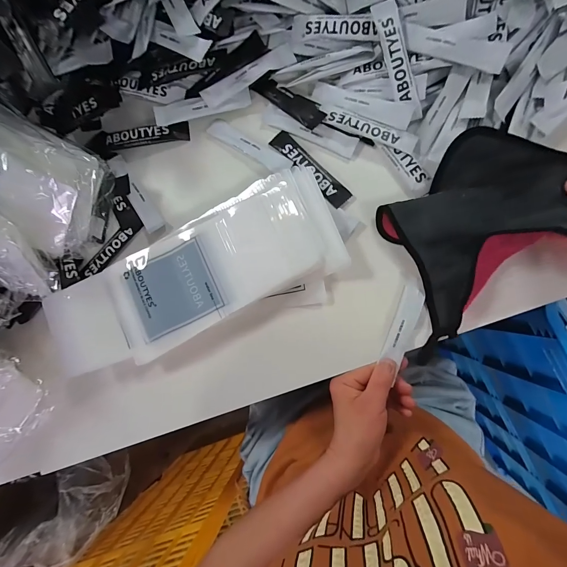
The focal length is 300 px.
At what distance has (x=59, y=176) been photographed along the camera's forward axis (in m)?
0.300

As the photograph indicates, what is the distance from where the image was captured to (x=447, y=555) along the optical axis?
191 millimetres

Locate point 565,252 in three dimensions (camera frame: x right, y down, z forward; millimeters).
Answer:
(295, -33, 314)

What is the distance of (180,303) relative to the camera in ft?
1.102

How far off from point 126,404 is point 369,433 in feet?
0.930

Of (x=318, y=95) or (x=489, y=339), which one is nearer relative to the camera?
(x=318, y=95)

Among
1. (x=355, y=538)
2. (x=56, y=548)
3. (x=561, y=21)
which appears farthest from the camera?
(x=56, y=548)

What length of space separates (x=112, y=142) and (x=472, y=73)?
16.89 inches

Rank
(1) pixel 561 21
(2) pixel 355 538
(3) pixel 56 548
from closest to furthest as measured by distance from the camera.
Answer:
(2) pixel 355 538, (1) pixel 561 21, (3) pixel 56 548

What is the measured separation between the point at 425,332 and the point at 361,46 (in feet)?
1.069

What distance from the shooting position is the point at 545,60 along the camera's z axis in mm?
301

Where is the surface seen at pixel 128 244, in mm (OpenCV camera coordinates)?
(-199, -51, 386)

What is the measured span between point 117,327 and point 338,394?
0.263m

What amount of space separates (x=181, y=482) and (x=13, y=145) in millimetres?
861

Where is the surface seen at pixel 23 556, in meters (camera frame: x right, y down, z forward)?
(-0.463, 0.485, 0.534)

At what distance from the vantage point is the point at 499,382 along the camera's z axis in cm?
66.0

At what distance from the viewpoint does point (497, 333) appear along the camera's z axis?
573mm

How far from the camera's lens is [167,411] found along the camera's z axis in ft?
1.205

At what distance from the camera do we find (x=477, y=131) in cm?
28.8

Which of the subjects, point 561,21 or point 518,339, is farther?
point 518,339

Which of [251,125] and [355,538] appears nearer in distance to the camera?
[355,538]

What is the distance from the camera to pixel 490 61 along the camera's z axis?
0.297 m

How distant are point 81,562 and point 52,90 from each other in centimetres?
82.6
